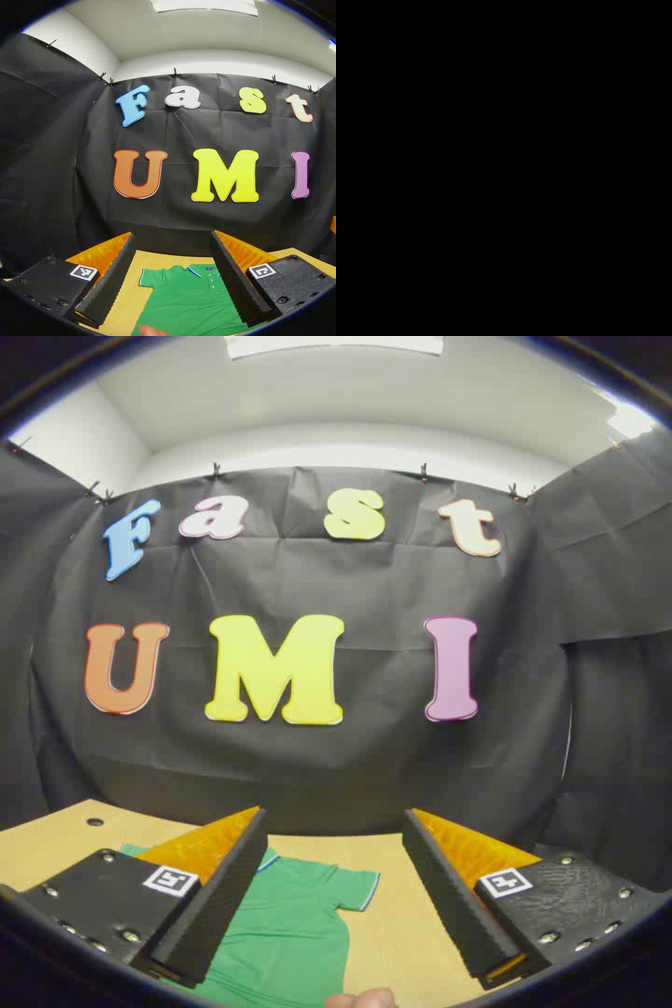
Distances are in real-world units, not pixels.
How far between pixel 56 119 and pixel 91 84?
0.520 metres

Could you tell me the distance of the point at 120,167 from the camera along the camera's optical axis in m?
0.826

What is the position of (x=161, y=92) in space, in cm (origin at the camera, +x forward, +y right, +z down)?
(96.5, -5.0, -60.7)

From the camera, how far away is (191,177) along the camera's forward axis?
73.5 centimetres

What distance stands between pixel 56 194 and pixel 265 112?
53.29 inches

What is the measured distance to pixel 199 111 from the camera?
0.850 metres

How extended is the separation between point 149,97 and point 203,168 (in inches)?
26.81

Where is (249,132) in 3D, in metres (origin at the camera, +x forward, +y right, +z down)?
(0.743, 0.453, -0.232)

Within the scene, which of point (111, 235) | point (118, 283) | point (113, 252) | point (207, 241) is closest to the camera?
point (118, 283)

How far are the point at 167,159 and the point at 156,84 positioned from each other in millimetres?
718

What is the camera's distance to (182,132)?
2.717ft

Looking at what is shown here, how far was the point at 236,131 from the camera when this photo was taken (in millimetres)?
761

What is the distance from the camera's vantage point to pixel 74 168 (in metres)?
0.820

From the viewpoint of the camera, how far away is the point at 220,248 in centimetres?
10.7

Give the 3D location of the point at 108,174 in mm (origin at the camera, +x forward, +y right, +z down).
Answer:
(828, -341, 43)

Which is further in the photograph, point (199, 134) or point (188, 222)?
point (199, 134)

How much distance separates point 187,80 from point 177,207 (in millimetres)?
994

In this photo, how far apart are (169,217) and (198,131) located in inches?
21.12

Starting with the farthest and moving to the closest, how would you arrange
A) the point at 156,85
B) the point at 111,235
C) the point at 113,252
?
the point at 156,85 > the point at 111,235 > the point at 113,252

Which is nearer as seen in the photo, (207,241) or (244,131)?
(207,241)

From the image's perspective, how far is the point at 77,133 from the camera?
855mm

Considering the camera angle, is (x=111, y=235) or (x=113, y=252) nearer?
(x=113, y=252)

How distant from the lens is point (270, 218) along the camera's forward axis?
582 mm
